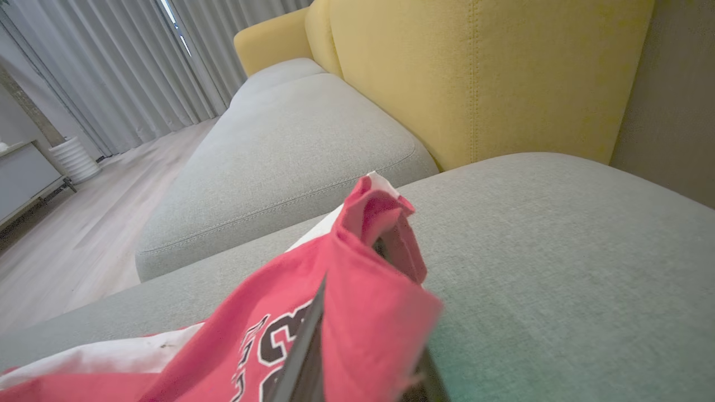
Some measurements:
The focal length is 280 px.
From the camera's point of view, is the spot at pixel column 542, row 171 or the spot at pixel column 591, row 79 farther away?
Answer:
the spot at pixel column 591, row 79
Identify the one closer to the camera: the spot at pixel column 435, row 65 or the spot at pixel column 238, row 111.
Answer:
the spot at pixel column 435, row 65
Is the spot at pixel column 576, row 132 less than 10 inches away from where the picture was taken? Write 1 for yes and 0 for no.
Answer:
0
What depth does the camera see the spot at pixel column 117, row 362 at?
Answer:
5.6 inches
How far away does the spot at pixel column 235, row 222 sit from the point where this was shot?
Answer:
17.2 inches
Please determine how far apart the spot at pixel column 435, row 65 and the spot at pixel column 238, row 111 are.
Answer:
30.8 inches
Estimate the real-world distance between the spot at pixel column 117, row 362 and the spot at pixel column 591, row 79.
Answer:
23.0 inches
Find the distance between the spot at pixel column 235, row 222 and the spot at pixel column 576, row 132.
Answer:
21.8 inches
